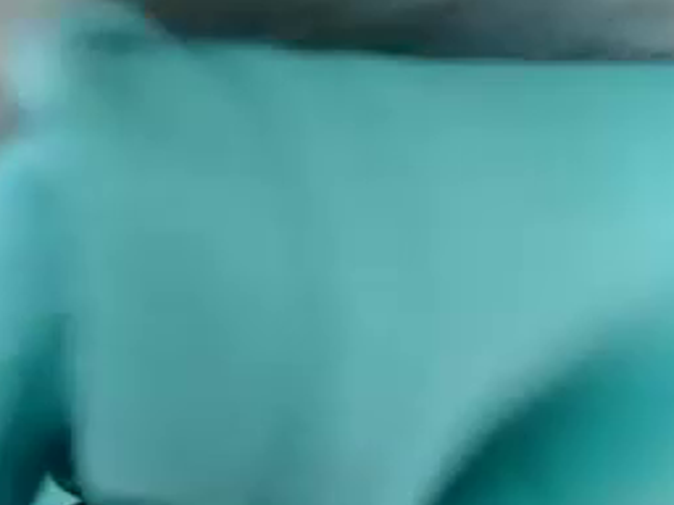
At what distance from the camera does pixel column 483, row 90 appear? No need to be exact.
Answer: around 8 cm
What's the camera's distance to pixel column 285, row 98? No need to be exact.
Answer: around 8 cm
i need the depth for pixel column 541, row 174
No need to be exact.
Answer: around 8 cm
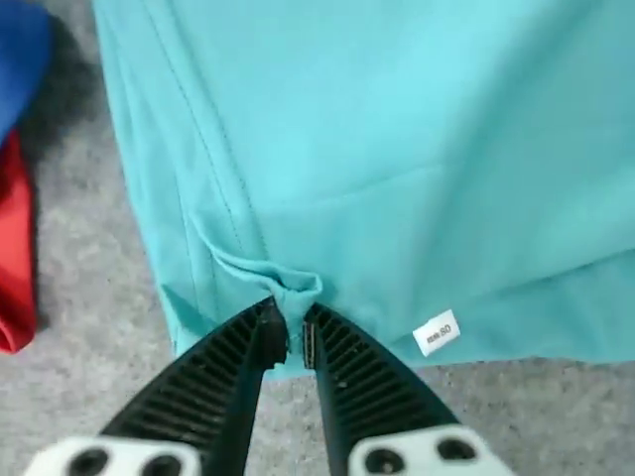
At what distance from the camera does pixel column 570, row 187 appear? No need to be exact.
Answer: around 14 cm
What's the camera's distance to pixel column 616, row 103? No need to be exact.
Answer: around 13 cm
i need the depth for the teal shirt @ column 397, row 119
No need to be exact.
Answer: around 13 cm
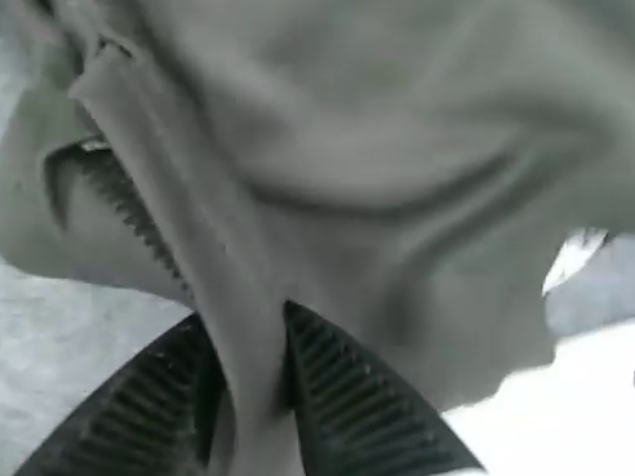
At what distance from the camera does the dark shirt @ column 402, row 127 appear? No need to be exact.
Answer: around 15 cm
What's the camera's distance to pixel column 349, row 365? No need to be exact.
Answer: around 11 cm
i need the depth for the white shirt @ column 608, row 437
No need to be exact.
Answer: around 19 cm
